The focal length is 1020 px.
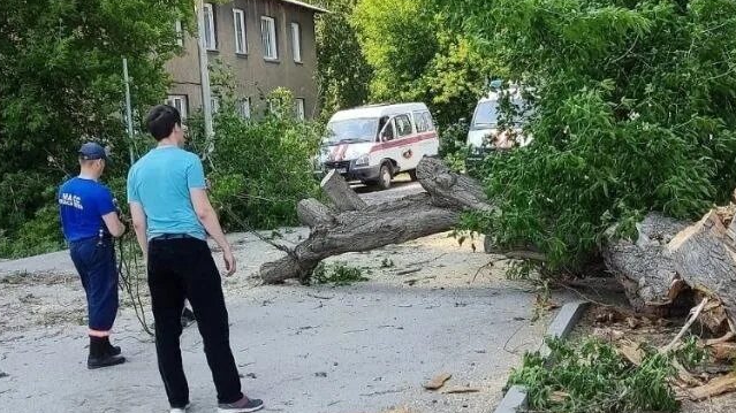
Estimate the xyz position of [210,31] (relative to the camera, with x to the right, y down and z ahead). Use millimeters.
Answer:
(-4397, -4884, 28808)

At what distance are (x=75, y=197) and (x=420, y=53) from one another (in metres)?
27.0

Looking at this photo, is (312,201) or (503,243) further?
(312,201)

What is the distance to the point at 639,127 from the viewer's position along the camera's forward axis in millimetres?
7744

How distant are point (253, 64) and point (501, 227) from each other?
23735mm

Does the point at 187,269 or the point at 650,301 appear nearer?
the point at 187,269

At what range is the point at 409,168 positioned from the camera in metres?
27.5

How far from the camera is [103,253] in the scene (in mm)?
7605

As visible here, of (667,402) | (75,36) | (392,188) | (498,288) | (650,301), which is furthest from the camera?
(392,188)

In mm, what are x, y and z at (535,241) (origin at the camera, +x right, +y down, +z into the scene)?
(1435, 297, 8750)

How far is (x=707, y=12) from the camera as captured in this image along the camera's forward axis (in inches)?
310

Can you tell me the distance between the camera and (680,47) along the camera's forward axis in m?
8.17

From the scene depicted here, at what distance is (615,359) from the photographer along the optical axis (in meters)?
5.99

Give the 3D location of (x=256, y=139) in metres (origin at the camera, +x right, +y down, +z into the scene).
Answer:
(-1.87, -1.12, 17.25)

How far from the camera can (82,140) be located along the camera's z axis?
1758cm

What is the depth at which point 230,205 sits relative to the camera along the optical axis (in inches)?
627

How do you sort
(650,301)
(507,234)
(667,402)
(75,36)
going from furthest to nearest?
(75,36) > (507,234) > (650,301) > (667,402)

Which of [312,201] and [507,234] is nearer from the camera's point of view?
[507,234]

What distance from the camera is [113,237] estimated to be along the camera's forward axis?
7636mm

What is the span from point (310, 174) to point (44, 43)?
4.81 metres

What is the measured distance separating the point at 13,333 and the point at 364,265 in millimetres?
4608

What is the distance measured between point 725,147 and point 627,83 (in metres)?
0.95

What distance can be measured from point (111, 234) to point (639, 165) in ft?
13.2
